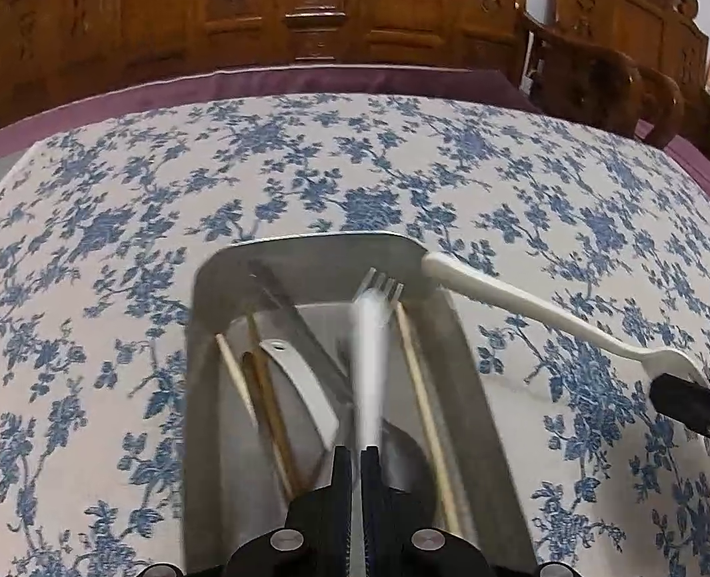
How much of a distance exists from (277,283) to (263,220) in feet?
0.33

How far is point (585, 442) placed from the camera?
0.20m

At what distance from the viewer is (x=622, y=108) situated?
60.1 centimetres

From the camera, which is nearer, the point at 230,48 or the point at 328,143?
the point at 328,143

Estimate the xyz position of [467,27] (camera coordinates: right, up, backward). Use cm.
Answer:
(31.2, 77.1, -98.2)

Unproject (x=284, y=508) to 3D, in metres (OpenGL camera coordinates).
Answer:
(-0.033, -0.100, -0.166)

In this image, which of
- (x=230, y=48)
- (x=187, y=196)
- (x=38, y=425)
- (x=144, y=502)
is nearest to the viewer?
(x=144, y=502)

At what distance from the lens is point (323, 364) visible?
0.672ft

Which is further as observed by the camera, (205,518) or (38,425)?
(38,425)

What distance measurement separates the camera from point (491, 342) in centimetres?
24.3

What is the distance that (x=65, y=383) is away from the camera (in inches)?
8.08

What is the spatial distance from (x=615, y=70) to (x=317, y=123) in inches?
24.34

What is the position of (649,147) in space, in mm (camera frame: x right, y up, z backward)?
(522, 282, -572)

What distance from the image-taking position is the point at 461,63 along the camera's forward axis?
1.04 meters

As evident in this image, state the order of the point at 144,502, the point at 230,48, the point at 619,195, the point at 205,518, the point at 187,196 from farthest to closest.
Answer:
the point at 230,48, the point at 619,195, the point at 187,196, the point at 144,502, the point at 205,518

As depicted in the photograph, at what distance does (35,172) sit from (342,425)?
1.699 ft

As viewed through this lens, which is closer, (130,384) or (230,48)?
(130,384)

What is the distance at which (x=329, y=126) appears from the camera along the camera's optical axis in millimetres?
443

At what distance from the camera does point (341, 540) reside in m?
0.08

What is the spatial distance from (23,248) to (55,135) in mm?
294

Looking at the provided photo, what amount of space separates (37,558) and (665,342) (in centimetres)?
44.4

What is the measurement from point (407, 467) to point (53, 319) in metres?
0.26

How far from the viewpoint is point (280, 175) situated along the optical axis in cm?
36.3
